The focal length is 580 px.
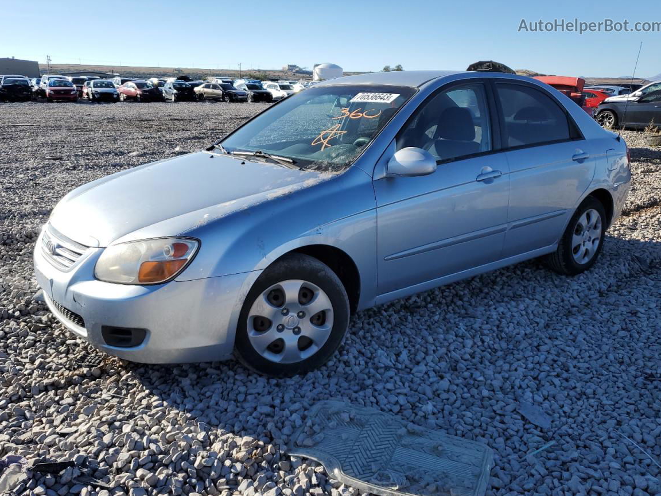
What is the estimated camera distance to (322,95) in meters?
4.40

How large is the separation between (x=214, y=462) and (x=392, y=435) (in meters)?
0.87

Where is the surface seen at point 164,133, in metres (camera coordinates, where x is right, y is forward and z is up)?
(-4.75, 16.63, 3.27)

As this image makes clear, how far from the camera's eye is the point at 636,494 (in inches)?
96.4

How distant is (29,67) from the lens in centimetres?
7686

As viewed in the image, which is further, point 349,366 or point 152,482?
point 349,366

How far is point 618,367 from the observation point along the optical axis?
3.55m

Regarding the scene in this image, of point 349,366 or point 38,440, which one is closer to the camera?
point 38,440

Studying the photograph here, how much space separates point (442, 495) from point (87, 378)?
2100 millimetres

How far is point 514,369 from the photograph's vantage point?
352cm

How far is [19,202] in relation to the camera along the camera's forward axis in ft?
24.5

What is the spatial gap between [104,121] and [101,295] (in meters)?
19.4

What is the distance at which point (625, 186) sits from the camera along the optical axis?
5.20m

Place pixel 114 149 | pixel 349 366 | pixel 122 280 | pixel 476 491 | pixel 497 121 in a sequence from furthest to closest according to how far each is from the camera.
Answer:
pixel 114 149
pixel 497 121
pixel 349 366
pixel 122 280
pixel 476 491

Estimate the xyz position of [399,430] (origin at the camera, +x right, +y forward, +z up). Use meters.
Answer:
(0.34, 2.88, -0.91)

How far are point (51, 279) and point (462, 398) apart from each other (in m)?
2.36

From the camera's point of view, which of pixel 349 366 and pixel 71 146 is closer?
pixel 349 366

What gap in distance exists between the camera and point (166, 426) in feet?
9.38

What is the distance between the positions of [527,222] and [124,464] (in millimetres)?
3219

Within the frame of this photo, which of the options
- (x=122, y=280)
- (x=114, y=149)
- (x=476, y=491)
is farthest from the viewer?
(x=114, y=149)

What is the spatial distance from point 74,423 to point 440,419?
1867 mm

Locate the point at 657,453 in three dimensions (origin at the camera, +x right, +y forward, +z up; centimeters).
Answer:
(156, 273, -98)

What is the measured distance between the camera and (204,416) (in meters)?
2.96
